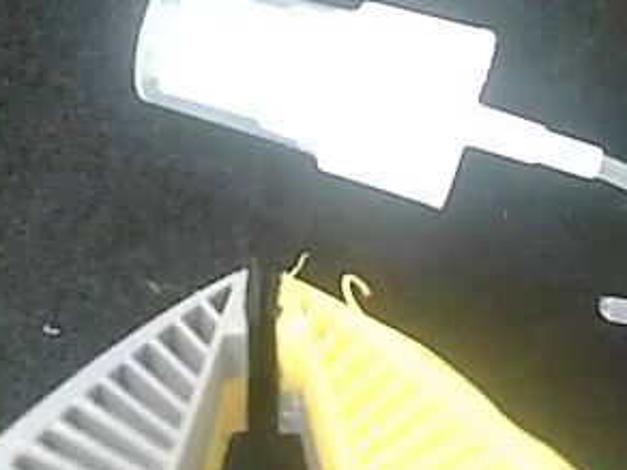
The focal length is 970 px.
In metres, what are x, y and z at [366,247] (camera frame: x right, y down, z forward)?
(0.008, 0.002, 0.152)

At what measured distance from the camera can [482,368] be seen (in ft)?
0.49

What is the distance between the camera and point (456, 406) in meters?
0.11

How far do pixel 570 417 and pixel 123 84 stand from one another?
3.39 inches

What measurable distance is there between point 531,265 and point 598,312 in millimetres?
12

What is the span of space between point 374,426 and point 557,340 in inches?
2.01

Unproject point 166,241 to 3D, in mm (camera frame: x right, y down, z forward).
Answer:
(-23, 1, 155)

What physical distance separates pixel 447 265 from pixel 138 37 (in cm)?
6.0

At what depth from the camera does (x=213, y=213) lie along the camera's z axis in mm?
154

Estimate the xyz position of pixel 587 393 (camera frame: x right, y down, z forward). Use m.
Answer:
(0.042, 0.024, 0.150)

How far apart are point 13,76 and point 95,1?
1.7 centimetres

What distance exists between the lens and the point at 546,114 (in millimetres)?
149

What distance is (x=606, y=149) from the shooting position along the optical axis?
5.85 inches

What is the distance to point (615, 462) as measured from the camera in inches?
5.88

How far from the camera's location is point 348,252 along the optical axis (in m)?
0.15

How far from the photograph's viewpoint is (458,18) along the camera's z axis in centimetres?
15.0

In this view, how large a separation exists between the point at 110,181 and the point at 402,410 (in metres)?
0.07

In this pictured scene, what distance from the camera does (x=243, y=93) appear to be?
0.15m
